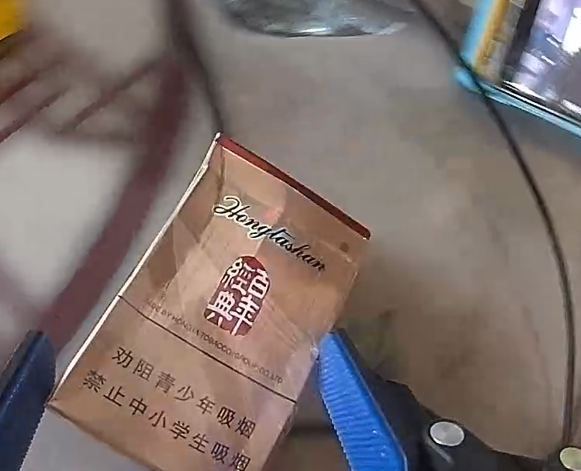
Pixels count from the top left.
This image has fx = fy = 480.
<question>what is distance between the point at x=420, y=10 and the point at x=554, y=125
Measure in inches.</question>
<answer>4.6 inches</answer>
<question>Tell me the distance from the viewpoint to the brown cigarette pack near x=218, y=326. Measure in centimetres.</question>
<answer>12.0 centimetres</answer>
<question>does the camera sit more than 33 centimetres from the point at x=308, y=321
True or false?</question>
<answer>false</answer>
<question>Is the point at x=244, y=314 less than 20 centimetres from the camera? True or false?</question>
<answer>true</answer>
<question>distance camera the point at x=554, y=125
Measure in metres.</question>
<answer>0.278 metres</answer>
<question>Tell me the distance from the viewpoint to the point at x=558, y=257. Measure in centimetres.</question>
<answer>23.2 centimetres</answer>
